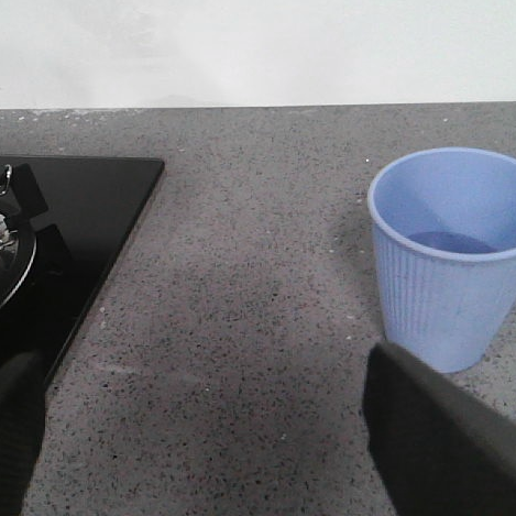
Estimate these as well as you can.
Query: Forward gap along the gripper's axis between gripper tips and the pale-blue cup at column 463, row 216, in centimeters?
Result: 16.3 cm.
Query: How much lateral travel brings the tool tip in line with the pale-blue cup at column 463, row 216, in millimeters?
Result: Right 132 mm.
